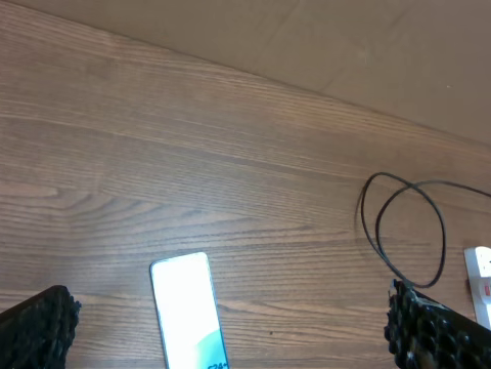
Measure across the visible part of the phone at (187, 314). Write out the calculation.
Actual span ≈ 7.4 cm
Edges: (159, 320), (216, 309)
Span in pixels = √((216 - 159)² + (320 - 309)²) = 58 px
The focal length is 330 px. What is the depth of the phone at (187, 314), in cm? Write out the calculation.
Depth = focal length · actual span / span in pixels = 330 · 7.4 / 58 = 42.1 cm
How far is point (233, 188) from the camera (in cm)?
50.5
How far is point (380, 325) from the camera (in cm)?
53.2
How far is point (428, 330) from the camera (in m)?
0.078
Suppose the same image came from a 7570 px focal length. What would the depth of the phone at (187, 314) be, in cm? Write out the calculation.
Depth = focal length · actual span / span in pixels = 7570 · 7.4 / 58 = 965.8 cm
